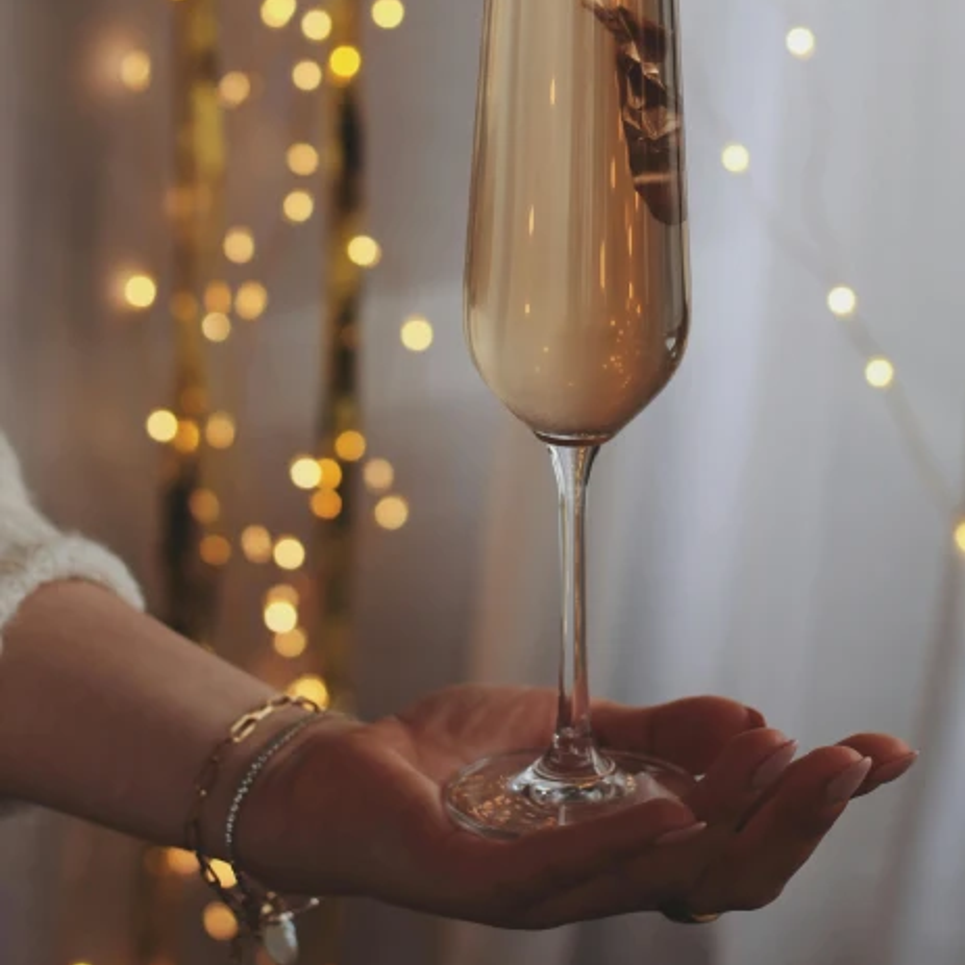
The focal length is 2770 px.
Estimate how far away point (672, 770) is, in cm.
71.2
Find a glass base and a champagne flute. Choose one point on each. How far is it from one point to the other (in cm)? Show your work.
Glass base: at (551, 799), depth ≈ 68.0 cm
Champagne flute: at (572, 242), depth ≈ 64.7 cm
Difference in the image plane ≈ 13.7 cm
Depth difference = 68.0 - 64.7 = 3.3 cm
Total distance = √(difference in the image plane² + depth difference²) = √(13.7² + 3.3²) = 14.1 cm
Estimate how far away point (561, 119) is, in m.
0.645
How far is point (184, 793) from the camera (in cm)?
73.0
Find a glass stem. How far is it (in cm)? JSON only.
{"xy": [574, 645], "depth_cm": 68.1}
